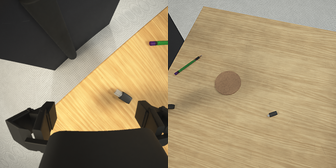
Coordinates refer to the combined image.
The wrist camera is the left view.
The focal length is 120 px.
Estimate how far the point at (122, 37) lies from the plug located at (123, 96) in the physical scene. ~41.5 inches
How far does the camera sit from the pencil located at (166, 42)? The camera is 8.5 inches from the pencil located at (166, 42).
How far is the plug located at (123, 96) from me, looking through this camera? Maybe 8.7 inches.
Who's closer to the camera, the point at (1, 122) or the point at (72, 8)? The point at (72, 8), it seems.
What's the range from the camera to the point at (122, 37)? Maybe 42.9 inches.
